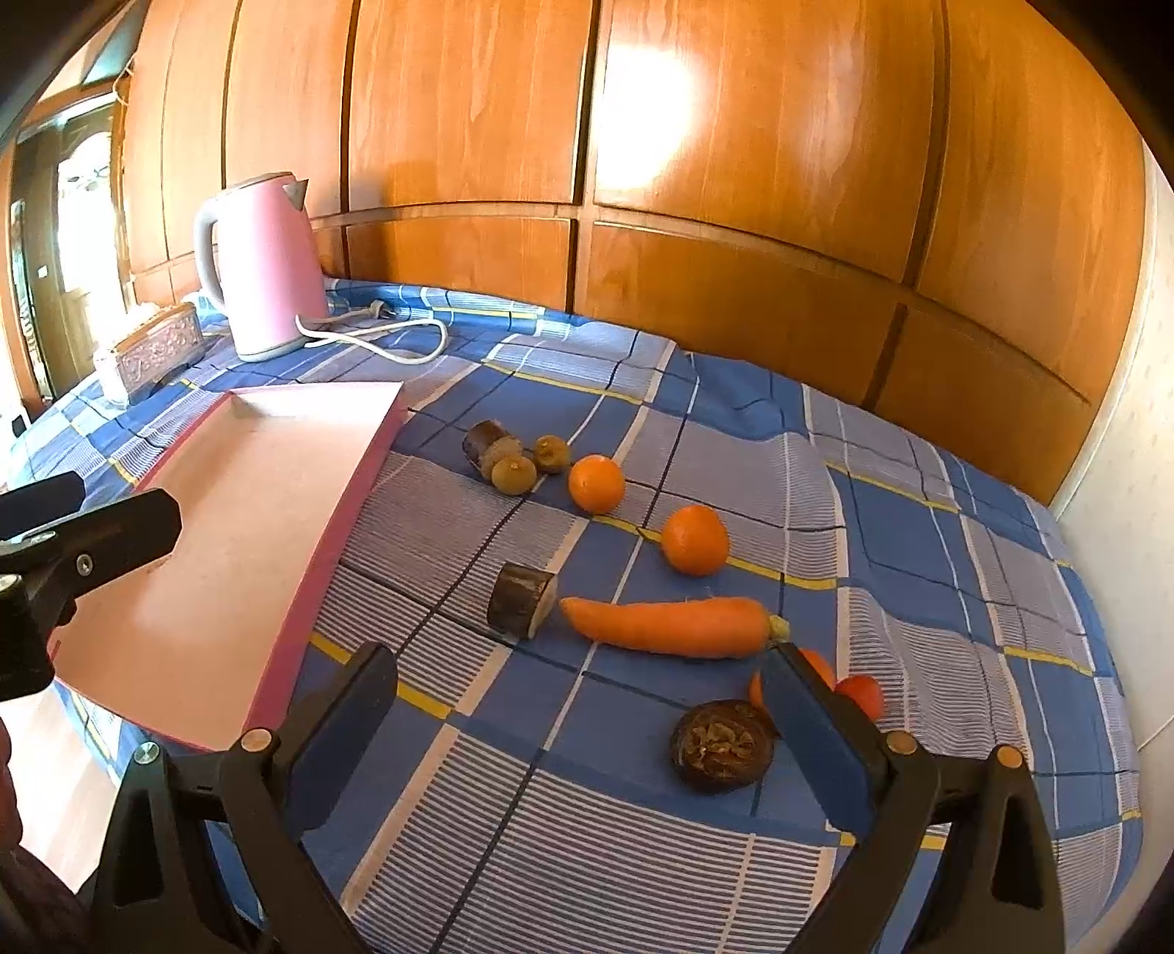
The breadth of the carrot at (719, 627) is about 2.4 centimeters.
The pink kettle has a depth from the camera of 39.8 centimeters.
Measured in 3D, the distance from the carrot at (719, 627) to the pink kettle at (266, 282) is 58.9 centimeters.
The distance from the camera to the red tomato at (866, 684) is 17.4 centimeters.
The estimated depth of the pink-rimmed shallow box from the camera is 28.6 centimeters.
The camera's distance to the carrot at (719, 627) comes out to 19.9 centimeters.
